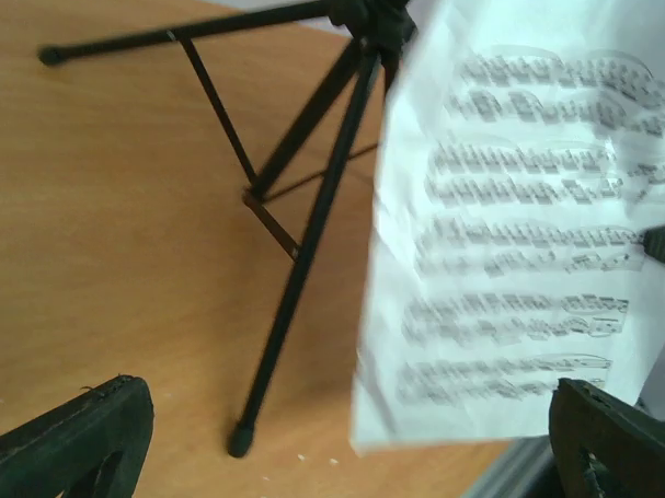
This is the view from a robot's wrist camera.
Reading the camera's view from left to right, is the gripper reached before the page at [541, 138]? yes
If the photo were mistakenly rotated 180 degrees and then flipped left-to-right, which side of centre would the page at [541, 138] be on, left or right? right
